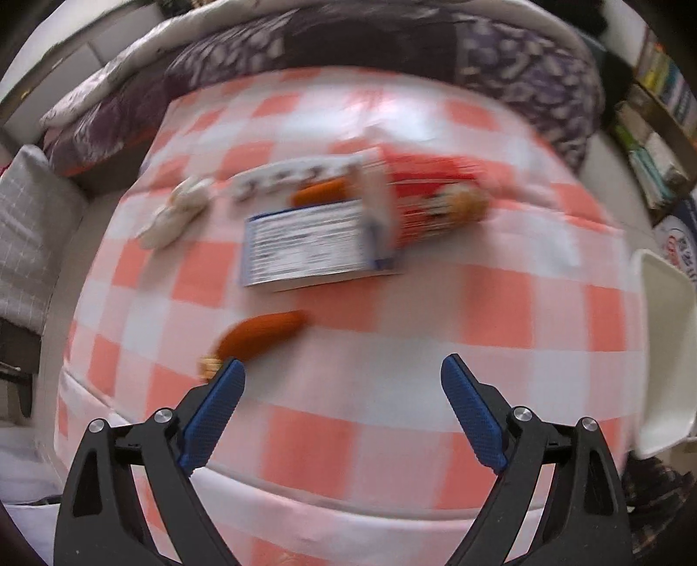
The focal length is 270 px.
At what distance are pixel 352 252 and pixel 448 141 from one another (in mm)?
157

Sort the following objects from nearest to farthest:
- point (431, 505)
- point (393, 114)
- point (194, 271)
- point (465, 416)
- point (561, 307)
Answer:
point (465, 416), point (431, 505), point (561, 307), point (194, 271), point (393, 114)

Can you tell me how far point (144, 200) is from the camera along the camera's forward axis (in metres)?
0.25

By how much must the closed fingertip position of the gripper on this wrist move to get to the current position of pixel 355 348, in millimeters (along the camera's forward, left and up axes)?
(36, -8, -3)

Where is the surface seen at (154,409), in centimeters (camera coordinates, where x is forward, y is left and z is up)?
(16.5, 15.6, -10.0)

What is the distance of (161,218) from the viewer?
197mm

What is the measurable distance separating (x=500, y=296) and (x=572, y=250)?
95 millimetres

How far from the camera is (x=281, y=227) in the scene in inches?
7.25

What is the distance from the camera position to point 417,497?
127 mm

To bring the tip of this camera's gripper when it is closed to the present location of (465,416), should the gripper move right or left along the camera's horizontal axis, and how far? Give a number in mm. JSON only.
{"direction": "right", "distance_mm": 46}

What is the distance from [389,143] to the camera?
0.709ft

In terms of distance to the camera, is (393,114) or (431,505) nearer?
(431,505)

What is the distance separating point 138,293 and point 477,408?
0.914 feet

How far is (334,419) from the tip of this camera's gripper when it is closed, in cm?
5.2

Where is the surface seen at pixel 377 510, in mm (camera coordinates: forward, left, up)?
(127, -22, -141)

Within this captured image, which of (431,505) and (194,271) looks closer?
(431,505)

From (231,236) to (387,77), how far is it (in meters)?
0.29

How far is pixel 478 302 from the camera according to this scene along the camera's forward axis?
0.543 ft

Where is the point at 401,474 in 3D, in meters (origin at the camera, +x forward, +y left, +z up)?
(0.134, -0.036, -0.115)

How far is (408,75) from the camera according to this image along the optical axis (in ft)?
0.92

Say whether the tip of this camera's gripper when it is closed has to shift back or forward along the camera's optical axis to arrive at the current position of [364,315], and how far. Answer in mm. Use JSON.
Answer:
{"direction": "forward", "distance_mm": 43}

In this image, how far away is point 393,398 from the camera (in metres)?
0.15

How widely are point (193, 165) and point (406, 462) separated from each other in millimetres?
340

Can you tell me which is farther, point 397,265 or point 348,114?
point 348,114

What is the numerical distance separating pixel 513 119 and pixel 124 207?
1.693 ft

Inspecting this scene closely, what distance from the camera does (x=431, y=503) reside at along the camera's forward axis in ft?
0.41

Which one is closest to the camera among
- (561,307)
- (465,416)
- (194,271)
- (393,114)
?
(465,416)
